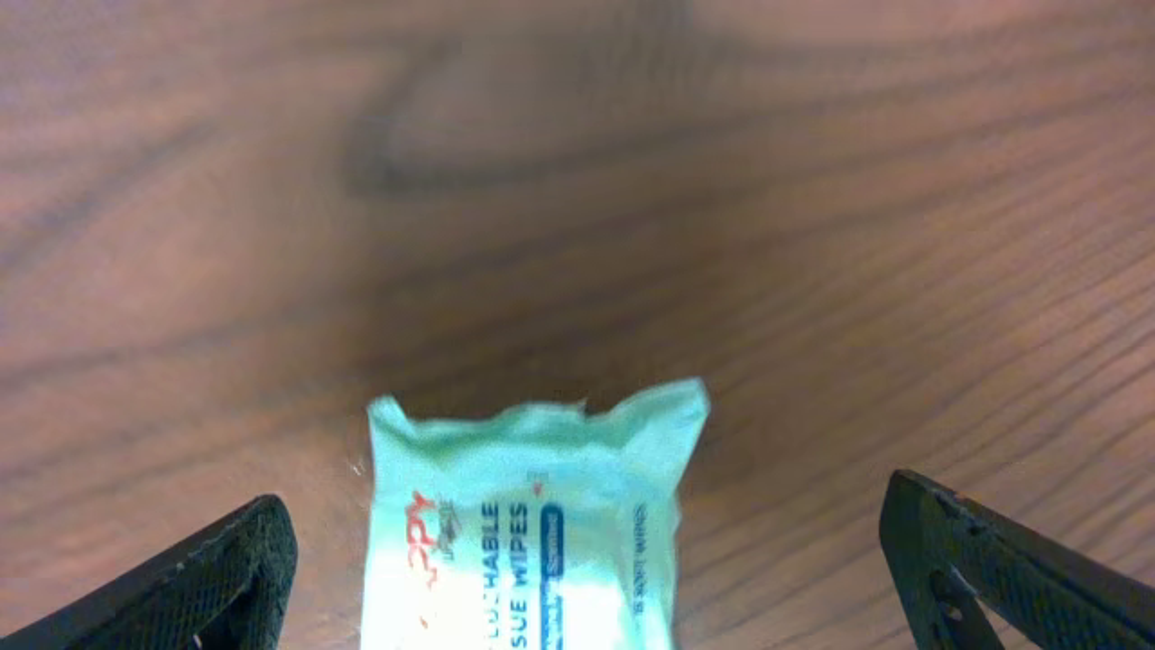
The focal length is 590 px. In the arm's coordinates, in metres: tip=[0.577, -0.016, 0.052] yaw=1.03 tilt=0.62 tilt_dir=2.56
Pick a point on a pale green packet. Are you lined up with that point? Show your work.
Pale green packet: pixel (524, 522)
Going straight down, the gripper lands at: (566, 502)
Gap right in the image ~ -0.010 m
Gap up in the image ~ -0.005 m
Image right, in the arm's axes = (cos(yaw), sin(yaw)) = (cos(1.03), sin(1.03)) = (0.515, 0.857)
Image up, in the arm's axes = (-sin(yaw), cos(yaw)) = (-0.857, 0.515)
Move = gap right * image right + gap up * image up = -0.010 * (0.515, 0.857) + (-0.005) * (-0.857, 0.515) = (-0.001, -0.011) m
New position = tip + move = (0.577, -0.016) + (-0.001, -0.011) = (0.576, -0.027) m
Distance to move = sqrt((-0.001)**2 + (-0.011)**2) = 0.011 m
Lined up (within 0.02 m)? 0.011 < 0.02, so yes
